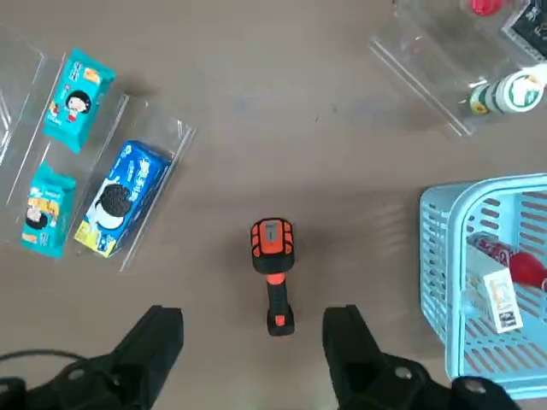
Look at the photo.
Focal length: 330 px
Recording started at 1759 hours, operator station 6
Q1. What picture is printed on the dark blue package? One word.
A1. Cookie

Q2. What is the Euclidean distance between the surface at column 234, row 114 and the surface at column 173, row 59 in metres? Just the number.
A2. 0.131

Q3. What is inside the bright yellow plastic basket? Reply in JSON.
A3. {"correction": "the plastic basket is light blue, not yellow", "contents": ["a white box", "a dark and red item"]}

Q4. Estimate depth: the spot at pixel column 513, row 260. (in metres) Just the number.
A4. 0.497

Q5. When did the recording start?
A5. At 1759 hours

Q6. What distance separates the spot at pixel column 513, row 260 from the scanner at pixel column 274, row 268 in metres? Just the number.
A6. 0.363

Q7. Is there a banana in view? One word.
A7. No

